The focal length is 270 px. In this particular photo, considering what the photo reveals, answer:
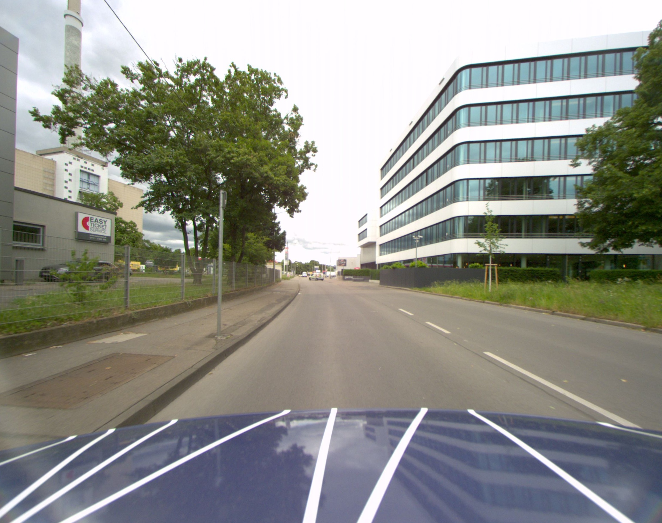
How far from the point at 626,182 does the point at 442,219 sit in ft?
51.3

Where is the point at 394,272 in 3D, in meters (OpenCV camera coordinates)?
(6.66, 1.17, 27.60)

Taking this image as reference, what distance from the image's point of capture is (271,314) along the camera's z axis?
400 inches

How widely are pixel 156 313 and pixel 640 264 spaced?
45.6 m

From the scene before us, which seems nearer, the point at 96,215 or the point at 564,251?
the point at 96,215

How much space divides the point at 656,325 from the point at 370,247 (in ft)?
190

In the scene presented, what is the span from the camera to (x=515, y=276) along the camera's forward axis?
2183cm

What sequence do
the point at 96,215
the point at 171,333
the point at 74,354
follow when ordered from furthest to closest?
the point at 96,215
the point at 171,333
the point at 74,354

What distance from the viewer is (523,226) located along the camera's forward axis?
30175 millimetres

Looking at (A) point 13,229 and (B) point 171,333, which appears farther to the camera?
(A) point 13,229

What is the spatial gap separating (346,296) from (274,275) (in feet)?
41.9

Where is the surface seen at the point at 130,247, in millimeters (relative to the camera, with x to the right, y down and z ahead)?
(-35016, -2292, 47402)

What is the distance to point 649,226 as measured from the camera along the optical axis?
1288cm

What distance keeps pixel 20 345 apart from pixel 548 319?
13116 millimetres

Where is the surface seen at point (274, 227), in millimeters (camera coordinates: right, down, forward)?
(-5846, -3542, 28311)

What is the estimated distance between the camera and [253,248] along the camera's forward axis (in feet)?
80.6

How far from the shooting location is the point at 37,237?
1777 cm

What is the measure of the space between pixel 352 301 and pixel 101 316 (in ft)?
38.1

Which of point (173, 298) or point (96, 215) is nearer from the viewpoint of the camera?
point (173, 298)

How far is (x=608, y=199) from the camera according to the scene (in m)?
14.1

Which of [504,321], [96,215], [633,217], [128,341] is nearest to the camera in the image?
[128,341]

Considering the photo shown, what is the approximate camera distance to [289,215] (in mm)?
16510

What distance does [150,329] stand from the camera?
22.6 feet
